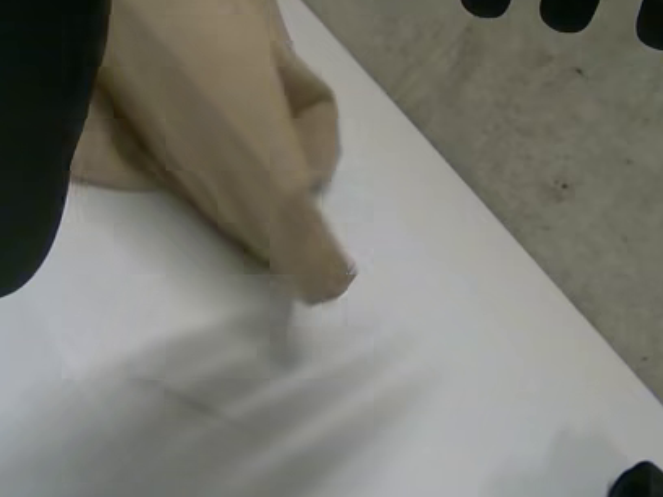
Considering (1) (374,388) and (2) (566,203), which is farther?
(2) (566,203)

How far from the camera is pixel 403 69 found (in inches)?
29.37

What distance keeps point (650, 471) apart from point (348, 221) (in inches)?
10.09

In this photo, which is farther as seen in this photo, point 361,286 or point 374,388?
point 361,286

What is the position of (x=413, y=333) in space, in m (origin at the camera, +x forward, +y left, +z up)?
(0.414, -0.054, -0.055)

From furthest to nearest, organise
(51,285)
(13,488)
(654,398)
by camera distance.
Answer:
1. (654,398)
2. (51,285)
3. (13,488)

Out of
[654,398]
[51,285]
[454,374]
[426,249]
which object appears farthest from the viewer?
[654,398]

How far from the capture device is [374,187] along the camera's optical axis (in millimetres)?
536

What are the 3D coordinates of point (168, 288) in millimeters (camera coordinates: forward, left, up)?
(308, 77, -19)

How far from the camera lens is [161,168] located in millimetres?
351

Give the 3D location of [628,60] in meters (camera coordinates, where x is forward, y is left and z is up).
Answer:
(0.612, -0.292, 0.185)

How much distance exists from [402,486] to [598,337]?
41.5cm

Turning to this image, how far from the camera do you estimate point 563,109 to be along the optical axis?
652 mm

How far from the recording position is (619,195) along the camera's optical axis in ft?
2.073

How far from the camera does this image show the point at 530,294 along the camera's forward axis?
60.1 centimetres

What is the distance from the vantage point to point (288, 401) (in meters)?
0.305

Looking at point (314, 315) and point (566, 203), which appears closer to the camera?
point (314, 315)

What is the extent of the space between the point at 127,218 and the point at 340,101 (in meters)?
0.348

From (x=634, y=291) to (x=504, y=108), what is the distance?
0.237 m

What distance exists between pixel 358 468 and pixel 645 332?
45.4 centimetres

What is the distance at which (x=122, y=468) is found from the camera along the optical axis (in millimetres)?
234

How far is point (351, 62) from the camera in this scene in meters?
0.753

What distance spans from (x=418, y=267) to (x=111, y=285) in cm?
25.6
